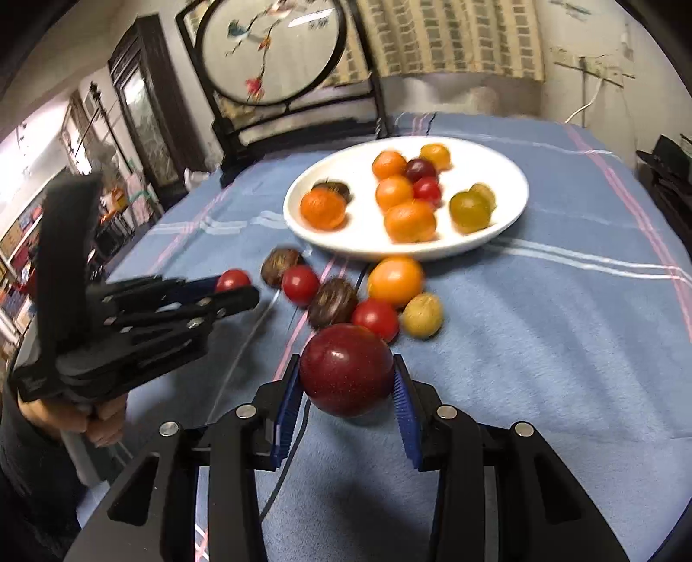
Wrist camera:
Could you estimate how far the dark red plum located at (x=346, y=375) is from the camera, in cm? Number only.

10

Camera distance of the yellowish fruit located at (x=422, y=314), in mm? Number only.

154

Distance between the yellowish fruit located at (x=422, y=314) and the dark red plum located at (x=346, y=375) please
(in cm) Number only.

8

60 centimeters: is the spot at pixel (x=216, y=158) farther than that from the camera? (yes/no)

yes

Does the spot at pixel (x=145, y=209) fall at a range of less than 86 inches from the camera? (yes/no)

yes

